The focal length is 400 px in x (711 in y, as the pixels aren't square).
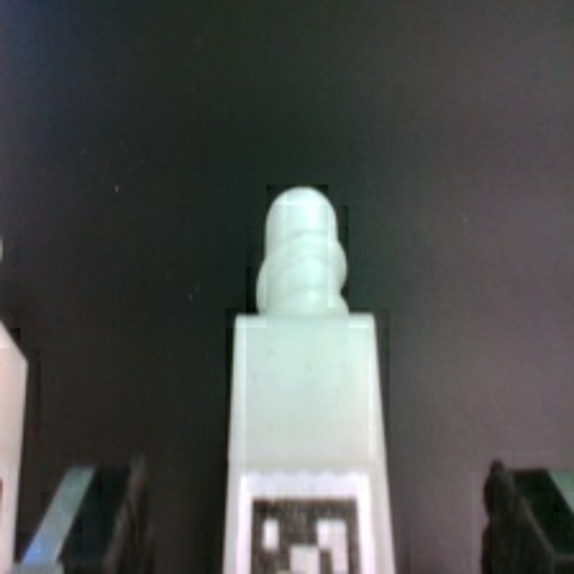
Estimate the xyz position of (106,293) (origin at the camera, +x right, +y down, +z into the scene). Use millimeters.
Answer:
(-58, 2, 127)

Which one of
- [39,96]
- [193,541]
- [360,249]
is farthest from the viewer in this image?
[39,96]

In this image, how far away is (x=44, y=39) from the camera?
0.538 ft

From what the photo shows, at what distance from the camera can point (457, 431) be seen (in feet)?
0.369

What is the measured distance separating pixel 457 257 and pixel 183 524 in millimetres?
94

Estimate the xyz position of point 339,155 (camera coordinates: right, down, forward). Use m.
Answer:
(0.017, -0.026, 0.144)

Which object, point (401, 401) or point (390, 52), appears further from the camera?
point (390, 52)

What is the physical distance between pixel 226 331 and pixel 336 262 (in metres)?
0.038

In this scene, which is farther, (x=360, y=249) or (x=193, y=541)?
(x=360, y=249)

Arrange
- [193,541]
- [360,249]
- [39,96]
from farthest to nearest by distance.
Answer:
[39,96], [360,249], [193,541]

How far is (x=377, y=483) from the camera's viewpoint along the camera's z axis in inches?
3.06

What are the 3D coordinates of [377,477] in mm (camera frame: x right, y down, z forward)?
(17, 21, 78)

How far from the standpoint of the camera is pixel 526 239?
13.2 centimetres

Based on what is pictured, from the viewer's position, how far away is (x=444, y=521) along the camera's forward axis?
0.105 meters

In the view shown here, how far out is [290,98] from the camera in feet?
0.502

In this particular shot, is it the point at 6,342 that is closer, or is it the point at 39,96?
the point at 6,342

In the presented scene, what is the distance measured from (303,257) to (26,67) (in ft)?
0.427

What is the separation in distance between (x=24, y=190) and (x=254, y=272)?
0.083 metres

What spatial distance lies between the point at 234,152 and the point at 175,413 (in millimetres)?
57

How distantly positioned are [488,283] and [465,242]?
0.40 inches

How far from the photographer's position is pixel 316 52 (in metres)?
0.161

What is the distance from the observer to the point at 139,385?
11.7 centimetres

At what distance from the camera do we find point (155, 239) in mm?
133
